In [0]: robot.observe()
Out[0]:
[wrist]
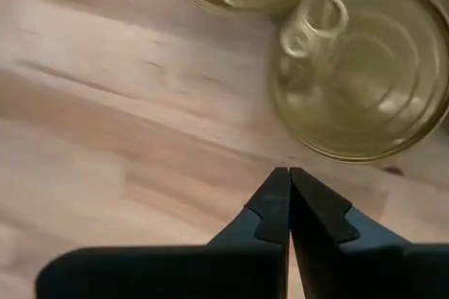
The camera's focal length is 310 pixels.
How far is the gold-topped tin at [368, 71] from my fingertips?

7.2 cm

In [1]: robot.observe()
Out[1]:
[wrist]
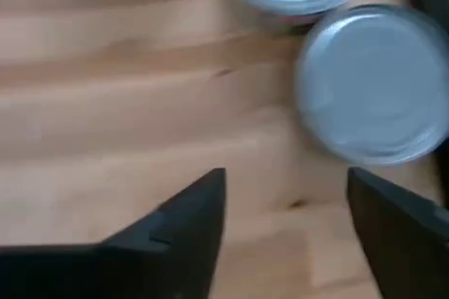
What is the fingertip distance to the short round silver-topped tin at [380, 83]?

8.5 cm

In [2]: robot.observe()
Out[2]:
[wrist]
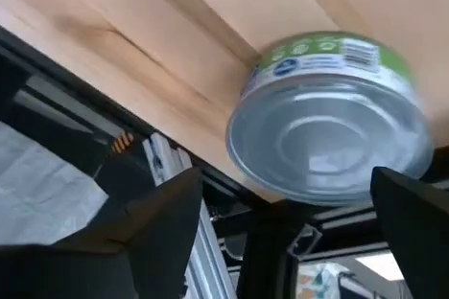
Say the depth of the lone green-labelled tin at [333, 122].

12.6 cm

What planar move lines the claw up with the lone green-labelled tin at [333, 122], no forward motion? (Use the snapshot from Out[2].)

right 1.8 cm, up 1.3 cm

